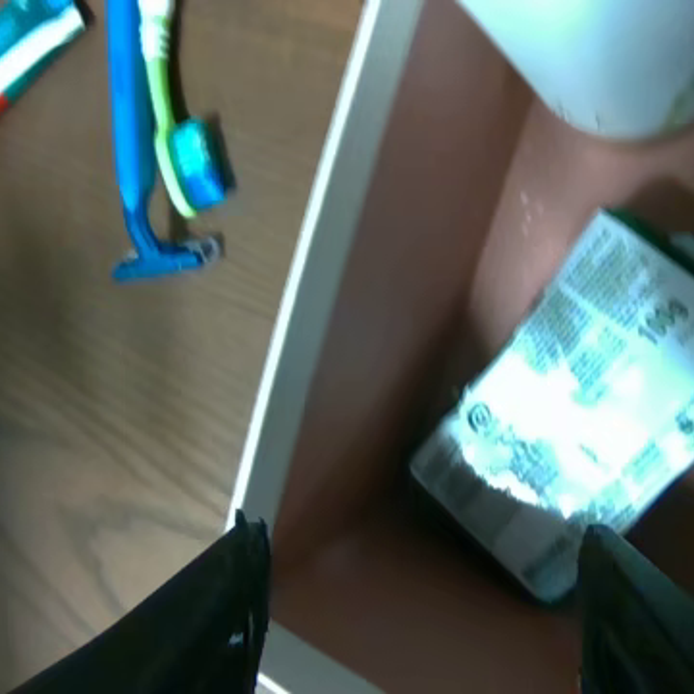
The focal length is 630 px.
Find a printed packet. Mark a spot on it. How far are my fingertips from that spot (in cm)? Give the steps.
Where the fingertips would meet: pixel (420, 573), depth ≈ 9.5 cm
Printed packet: pixel (612, 417), depth ≈ 14.4 cm
Forward = object depth - fingertip depth = 14.4 - 9.5 = 4.9 cm
Right of the fingertips ≈ 4.4 cm
Down from the fingertips ≈ -1.8 cm
Straight-line distance = √(forward² + right² + down²) = √(4.9² + 4.4² + (-1.8)²) = 6.8 cm
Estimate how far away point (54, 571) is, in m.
0.269
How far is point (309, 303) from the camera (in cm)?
10.8
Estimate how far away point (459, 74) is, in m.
0.123
